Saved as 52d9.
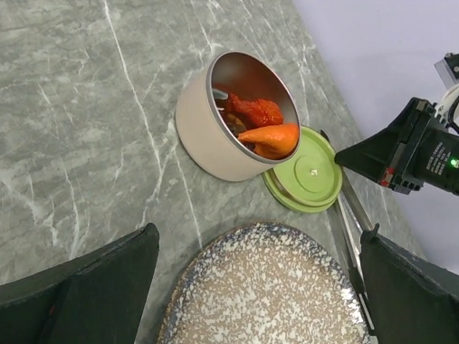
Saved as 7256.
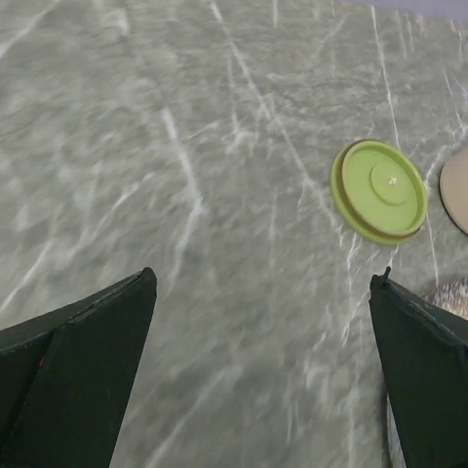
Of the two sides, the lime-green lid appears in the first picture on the right.
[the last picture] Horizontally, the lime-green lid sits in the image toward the right.
